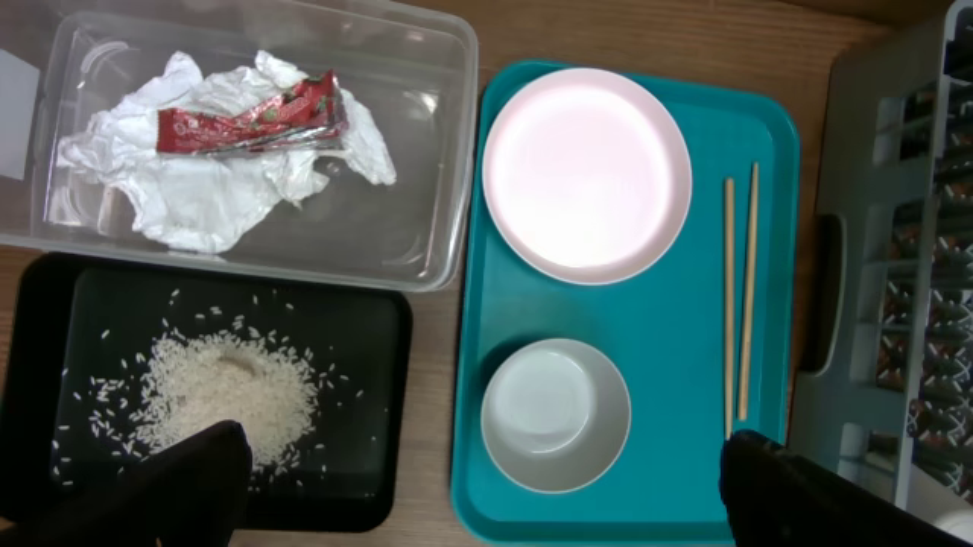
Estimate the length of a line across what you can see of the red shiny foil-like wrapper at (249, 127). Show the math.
True size ≈ 13.3 cm
Edges: (156, 149), (342, 106)
Apparent size = √((342 − 156)² + (149 − 106)²) = 191 px
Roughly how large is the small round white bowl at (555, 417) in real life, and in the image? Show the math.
True size ≈ 12.3 cm
Edges: (555, 339), (555, 493)
Apparent size = 493 − 339 = 154 px
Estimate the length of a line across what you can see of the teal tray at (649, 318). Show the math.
True size ≈ 30.3 cm
Edges: (464, 298), (789, 317)
Apparent size = √((789 − 464)² + (317 − 298)²) = 326 px
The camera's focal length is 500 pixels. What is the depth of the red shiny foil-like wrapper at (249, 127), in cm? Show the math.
Depth = focal length × true size / apparent size = 500 × 13.3 / 191 = 34.8 cm
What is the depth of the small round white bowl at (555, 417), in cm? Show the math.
Depth = focal length × true size / apparent size = 500 × 12.3 / 154 = 39.9 cm
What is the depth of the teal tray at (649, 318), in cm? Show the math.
Depth = focal length × true size / apparent size = 500 × 30.3 / 326 = 46.5 cm
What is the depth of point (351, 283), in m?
0.316
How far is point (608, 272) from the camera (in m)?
0.438
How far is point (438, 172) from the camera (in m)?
0.422
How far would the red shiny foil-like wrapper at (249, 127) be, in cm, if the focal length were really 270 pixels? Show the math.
Depth = focal length × true size / apparent size = 270 × 13.3 / 191 = 18.8 cm
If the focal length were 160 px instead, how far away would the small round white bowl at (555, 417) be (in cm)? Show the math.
Depth = focal length × true size / apparent size = 160 × 12.3 / 154 = 12.8 cm
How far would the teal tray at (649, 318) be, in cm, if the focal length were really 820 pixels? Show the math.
Depth = focal length × true size / apparent size = 820 × 30.3 / 326 = 76.2 cm
